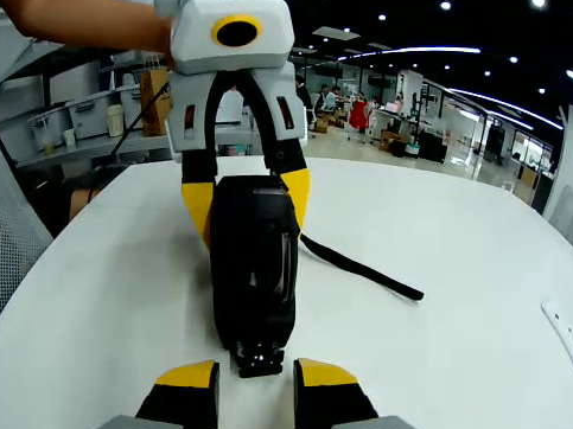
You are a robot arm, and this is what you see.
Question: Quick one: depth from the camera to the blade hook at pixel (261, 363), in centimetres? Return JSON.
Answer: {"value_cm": 11.4}

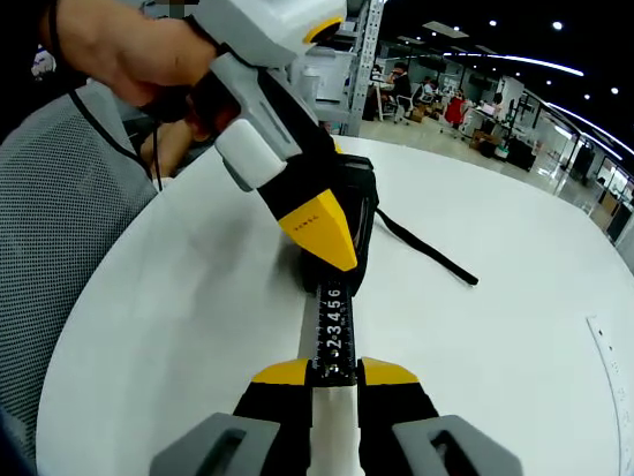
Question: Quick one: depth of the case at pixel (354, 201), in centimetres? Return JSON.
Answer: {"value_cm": 14.8}

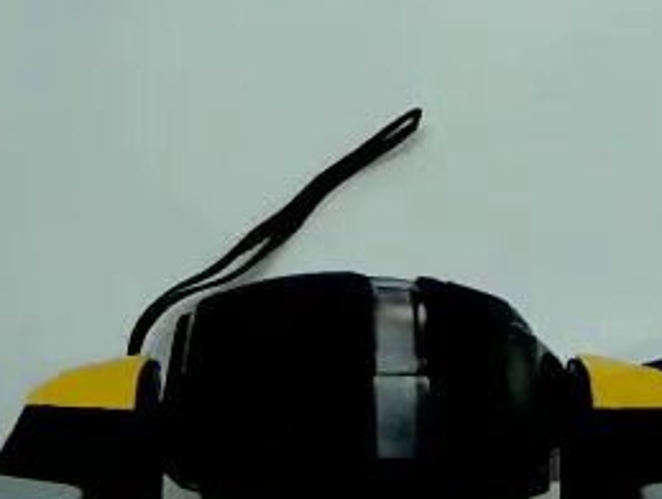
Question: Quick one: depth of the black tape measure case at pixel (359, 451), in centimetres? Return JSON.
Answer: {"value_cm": 8.5}

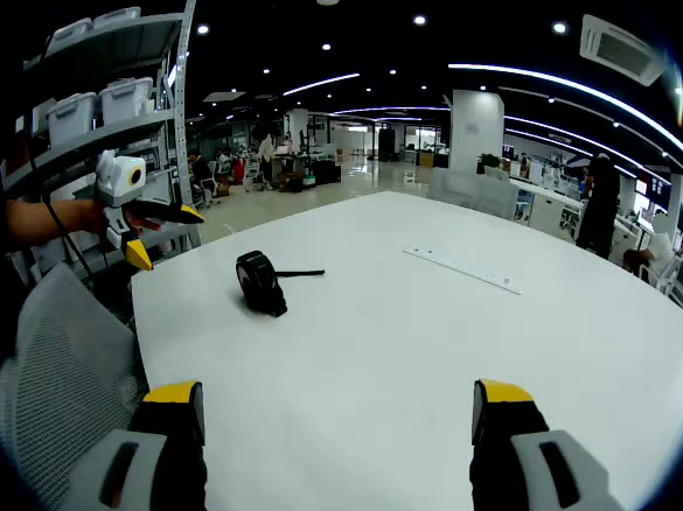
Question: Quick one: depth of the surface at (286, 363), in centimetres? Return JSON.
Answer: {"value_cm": 29.0}

